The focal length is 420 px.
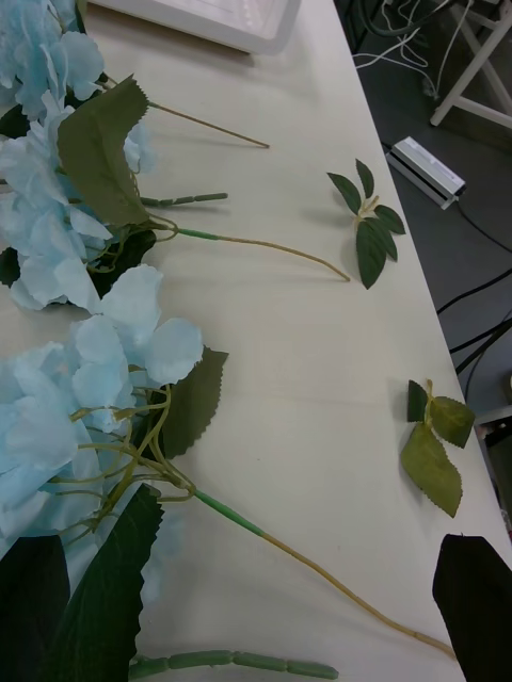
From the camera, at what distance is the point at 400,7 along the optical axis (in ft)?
10.115

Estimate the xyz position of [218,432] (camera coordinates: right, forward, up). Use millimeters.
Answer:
(-24, 283, -62)

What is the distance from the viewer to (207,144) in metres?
0.438

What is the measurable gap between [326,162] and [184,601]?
46.3 cm

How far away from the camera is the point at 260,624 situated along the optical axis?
234mm

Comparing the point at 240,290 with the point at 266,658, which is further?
the point at 240,290

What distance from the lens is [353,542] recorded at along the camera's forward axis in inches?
10.82

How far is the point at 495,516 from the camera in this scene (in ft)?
1.058

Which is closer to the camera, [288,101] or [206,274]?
[206,274]

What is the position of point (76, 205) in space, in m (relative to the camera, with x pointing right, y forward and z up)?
(-0.106, 0.248, 0.082)

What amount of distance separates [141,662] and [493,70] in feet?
11.695

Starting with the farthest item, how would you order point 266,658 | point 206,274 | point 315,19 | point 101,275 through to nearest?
point 315,19 > point 206,274 > point 101,275 > point 266,658

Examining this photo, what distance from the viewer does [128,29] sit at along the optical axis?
503mm

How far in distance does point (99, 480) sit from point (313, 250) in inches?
11.71

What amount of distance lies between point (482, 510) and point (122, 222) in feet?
1.103

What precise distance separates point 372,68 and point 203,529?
9.993 ft

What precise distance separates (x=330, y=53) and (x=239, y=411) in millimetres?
641

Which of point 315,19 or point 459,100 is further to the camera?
point 459,100

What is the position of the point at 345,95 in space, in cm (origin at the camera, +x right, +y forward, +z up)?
(13.3, 60.3, 35.8)

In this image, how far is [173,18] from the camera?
494 mm

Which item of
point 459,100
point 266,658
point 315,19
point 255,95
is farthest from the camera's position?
point 459,100

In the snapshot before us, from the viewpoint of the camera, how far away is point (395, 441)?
326 mm

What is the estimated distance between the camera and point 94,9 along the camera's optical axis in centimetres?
50.0
